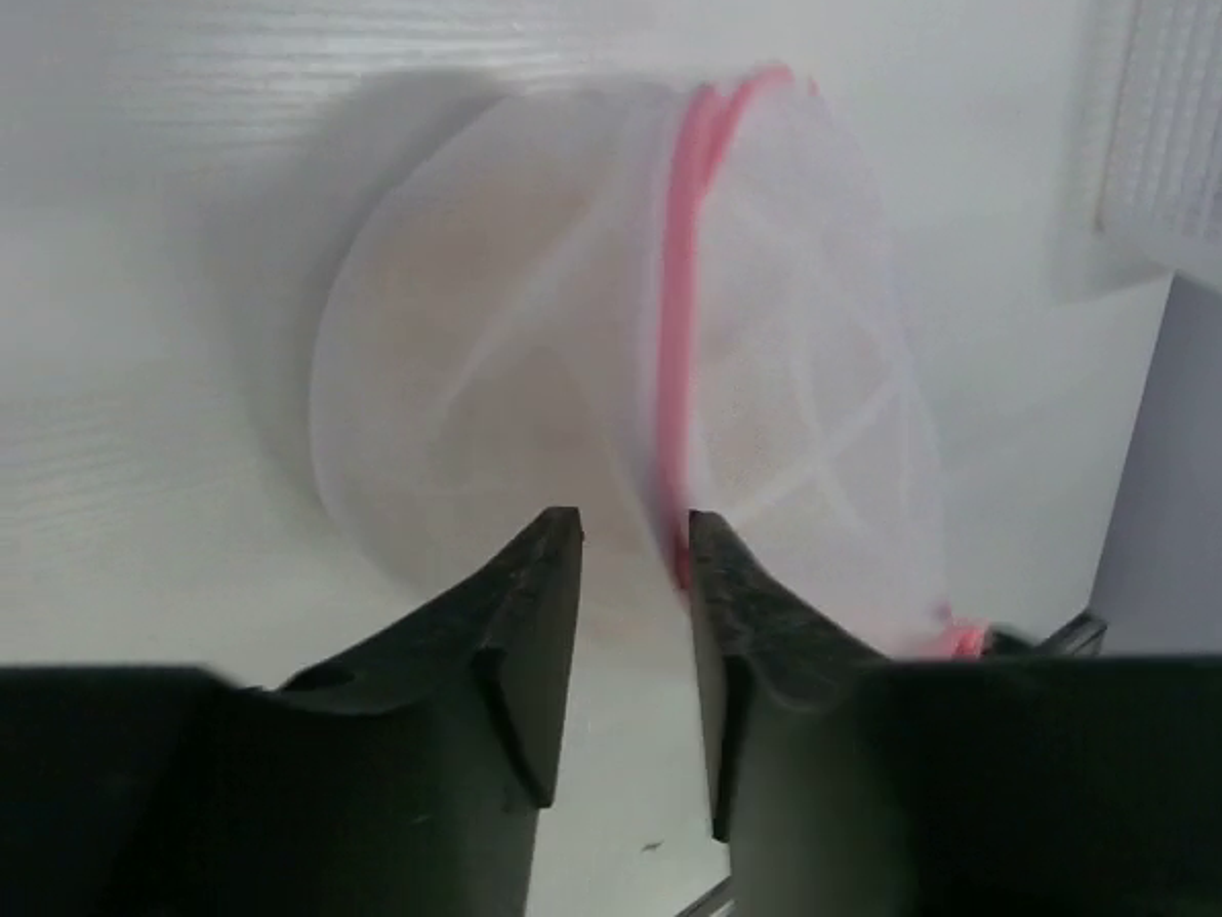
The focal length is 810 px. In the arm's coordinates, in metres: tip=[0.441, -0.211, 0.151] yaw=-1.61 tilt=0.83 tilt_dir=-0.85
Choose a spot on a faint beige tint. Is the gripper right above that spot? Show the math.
Faint beige tint: pixel (441, 374)
Spot straight below the gripper: (384, 379)
Offset right in the image ≈ 0.014 m
Offset up in the image ≈ 0.001 m
Image right, in the arm's axes = (cos(yaw), sin(yaw)) = (cos(-1.61), sin(-1.61)) = (-0.039, -0.999)
Image up, in the arm's axes = (-sin(yaw), cos(yaw)) = (0.999, -0.039)
Move = offset right × image right + offset up × image up = 0.014 × (-0.039, -0.999) + 0.001 × (0.999, -0.039) = (0.000, -0.014) m
Target = tip + move = (0.441, -0.211) + (0.000, -0.014) = (0.441, -0.225) m
Length of the move = √(0.000² + (-0.014)²) = 0.014 m
Lined up (within 0.02 m)? 0.014 < 0.02, so yes
